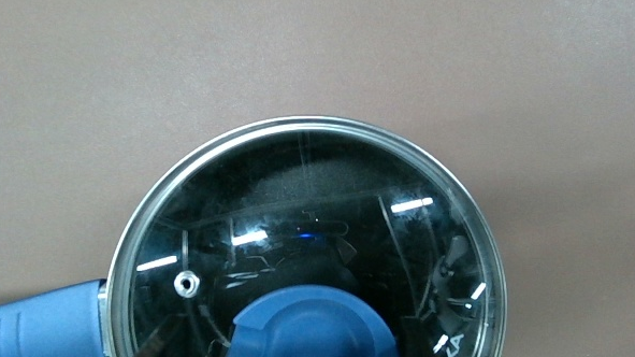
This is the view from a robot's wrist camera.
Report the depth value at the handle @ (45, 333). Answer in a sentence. It's 18.0 centimeters away.
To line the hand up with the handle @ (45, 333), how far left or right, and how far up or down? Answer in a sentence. Go 10.9 centimeters to the left and 0.9 centimeters down.
